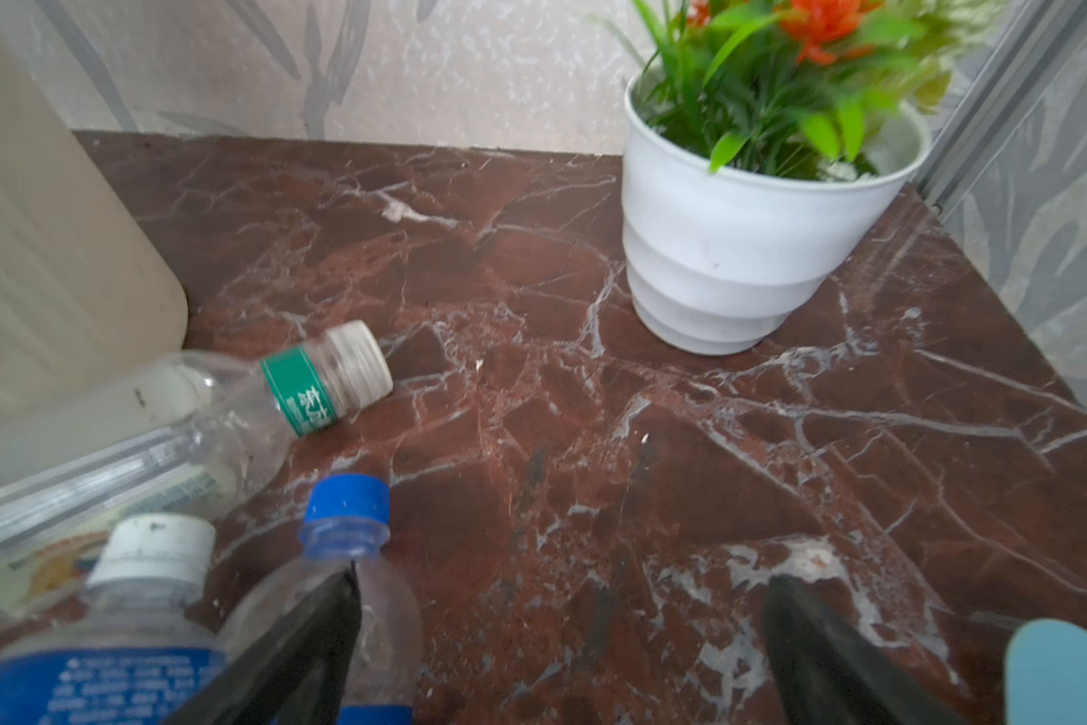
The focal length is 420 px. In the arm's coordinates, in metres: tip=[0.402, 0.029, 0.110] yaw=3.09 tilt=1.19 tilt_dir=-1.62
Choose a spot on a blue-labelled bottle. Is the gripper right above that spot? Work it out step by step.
Blue-labelled bottle: pixel (343, 532)
Going straight down, the gripper lands at: (552, 660)
Gap right in the image ≈ -0.075 m
Gap up in the image ≈ 0.031 m
Image right, in the arm's axes = (cos(yaw), sin(yaw)) = (cos(3.09), sin(3.09)) = (-0.999, 0.052)
Image up, in the arm's axes = (-sin(yaw), cos(yaw)) = (-0.052, -0.999)
Move = gap right * image right + gap up * image up = -0.075 * (-0.999, 0.052) + 0.031 * (-0.052, -0.999) = (0.073, -0.035) m
New position = tip + move = (0.402, 0.029) + (0.073, -0.035) = (0.475, -0.006) m
Length of the move = sqrt(0.073^2 + (-0.035)^2) = 0.081 m
Lined up (within 0.02 m)? 0.081 >= 0.02, so no
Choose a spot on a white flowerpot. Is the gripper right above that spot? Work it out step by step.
White flowerpot: pixel (735, 240)
Going straight down, the gripper lands at: (552, 660)
Gap right in the image ≈ 0.077 m
Gap up in the image ≈ 0.124 m
Image right, in the arm's axes = (cos(yaw), sin(yaw)) = (cos(3.09), sin(3.09)) = (-0.999, 0.052)
Image up, in the arm's axes = (-sin(yaw), cos(yaw)) = (-0.052, -0.999)
Move = gap right * image right + gap up * image up = 0.077 * (-0.999, 0.052) + 0.124 * (-0.052, -0.999) = (-0.083, -0.120) m
New position = tip + move = (0.402, 0.029) + (-0.083, -0.120) = (0.319, -0.091) m
Length of the move = sqrt((-0.083)^2 + (-0.120)^2) = 0.146 m
Lined up (within 0.02 m)? 0.146 >= 0.02, so no
